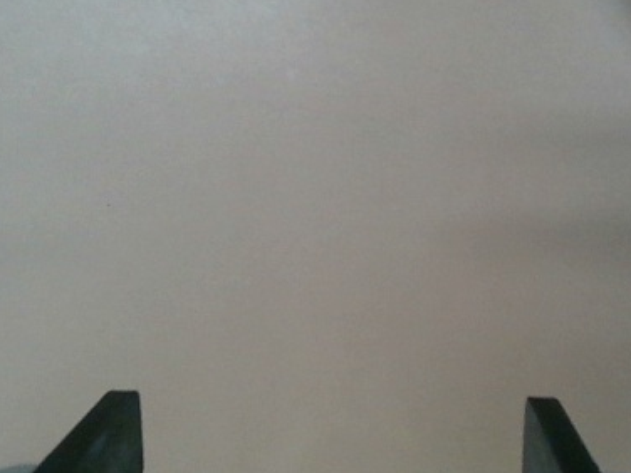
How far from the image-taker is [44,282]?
0.69 meters

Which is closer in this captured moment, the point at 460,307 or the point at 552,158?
the point at 552,158

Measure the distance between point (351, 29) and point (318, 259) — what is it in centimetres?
22.4

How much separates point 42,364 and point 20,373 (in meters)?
0.03

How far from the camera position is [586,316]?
63.2 centimetres

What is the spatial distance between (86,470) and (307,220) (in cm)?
51.7

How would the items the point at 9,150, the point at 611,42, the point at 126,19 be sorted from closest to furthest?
the point at 611,42, the point at 126,19, the point at 9,150

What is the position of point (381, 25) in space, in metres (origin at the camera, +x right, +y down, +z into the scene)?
(0.061, -0.194, 0.585)

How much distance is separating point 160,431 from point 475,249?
38.5 centimetres

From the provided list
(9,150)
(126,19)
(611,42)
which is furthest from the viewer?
(9,150)

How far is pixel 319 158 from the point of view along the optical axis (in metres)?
0.62

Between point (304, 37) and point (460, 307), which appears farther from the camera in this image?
point (460, 307)

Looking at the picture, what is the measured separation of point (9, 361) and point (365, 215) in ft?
1.33

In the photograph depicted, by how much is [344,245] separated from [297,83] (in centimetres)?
16.4

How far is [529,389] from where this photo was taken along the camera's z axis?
65.8 centimetres

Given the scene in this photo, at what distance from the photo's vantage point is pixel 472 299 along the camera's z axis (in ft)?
2.10

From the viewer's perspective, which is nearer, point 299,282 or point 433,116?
point 433,116

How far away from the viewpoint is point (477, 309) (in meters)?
0.64

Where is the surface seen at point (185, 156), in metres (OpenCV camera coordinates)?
(-0.125, -0.078, 0.640)

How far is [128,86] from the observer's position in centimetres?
62.9

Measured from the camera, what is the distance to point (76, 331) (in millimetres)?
702

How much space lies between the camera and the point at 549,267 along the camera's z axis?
0.62 metres

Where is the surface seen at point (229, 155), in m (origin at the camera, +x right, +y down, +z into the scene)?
(-0.082, -0.079, 0.634)
